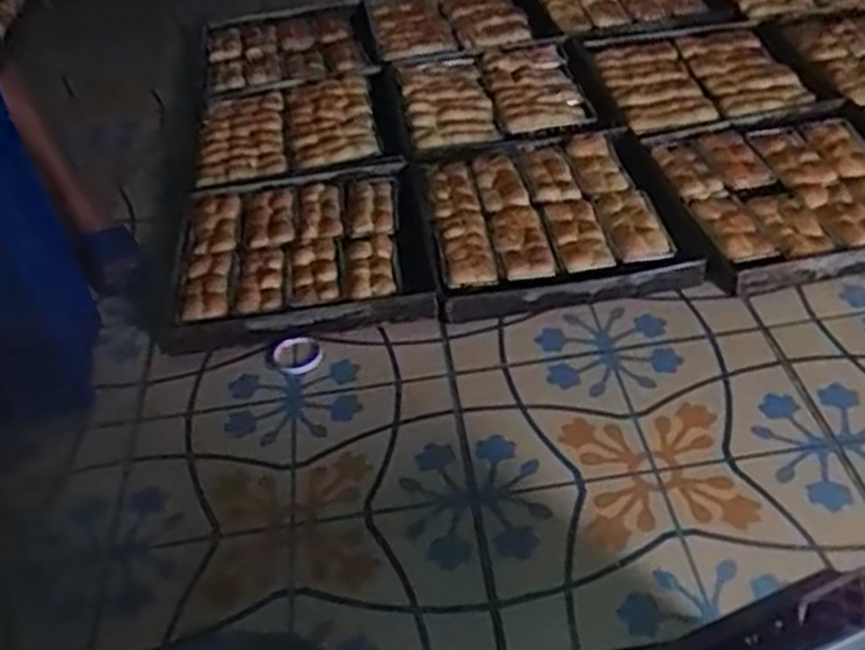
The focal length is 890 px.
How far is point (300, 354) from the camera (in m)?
1.47
